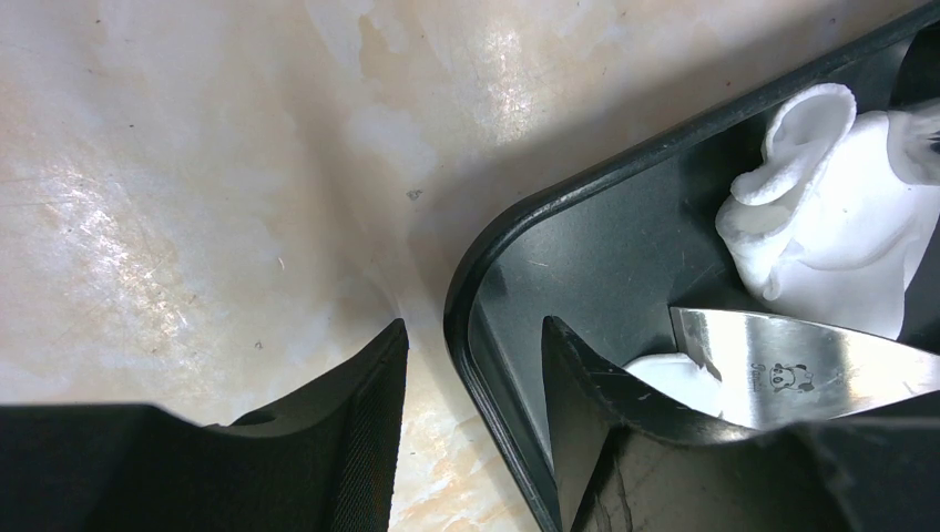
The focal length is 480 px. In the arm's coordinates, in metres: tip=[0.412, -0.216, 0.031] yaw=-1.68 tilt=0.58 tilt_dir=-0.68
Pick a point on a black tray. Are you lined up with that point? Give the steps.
Black tray: at (602, 249)
Spot straight below the gripper: (473, 321)
Offset right in the image ≈ 0.048 m
Offset up in the image ≈ 0.017 m
Image right, in the arm's axes = (cos(yaw), sin(yaw)) = (cos(-1.68), sin(-1.68)) = (-0.109, -0.994)
Image up, in the arm's axes = (-sin(yaw), cos(yaw)) = (0.994, -0.109)
Move = offset right · image right + offset up · image up = 0.048 · (-0.109, -0.994) + 0.017 · (0.994, -0.109) = (0.012, -0.050) m
Goal = tip + move = (0.412, -0.216) + (0.012, -0.050) = (0.424, -0.266) m
Distance to move = √(0.012² + (-0.050)²) = 0.051 m
Lined up (within 0.02 m)? 0.051 ≥ 0.02, so no
